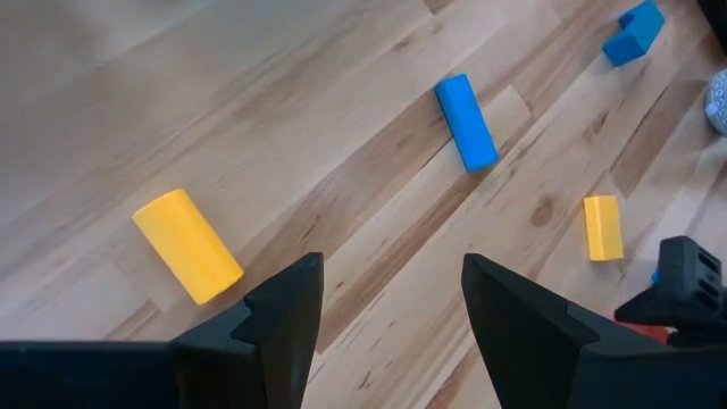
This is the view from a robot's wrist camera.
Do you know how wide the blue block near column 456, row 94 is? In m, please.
Probably around 0.027 m.

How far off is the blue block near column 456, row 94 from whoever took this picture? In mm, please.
Close to 291 mm.

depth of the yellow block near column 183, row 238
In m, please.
That's 0.198 m.

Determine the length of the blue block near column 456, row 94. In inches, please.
That's around 3.0 in.

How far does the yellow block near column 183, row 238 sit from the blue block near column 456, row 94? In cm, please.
Somewhere around 22.1 cm.

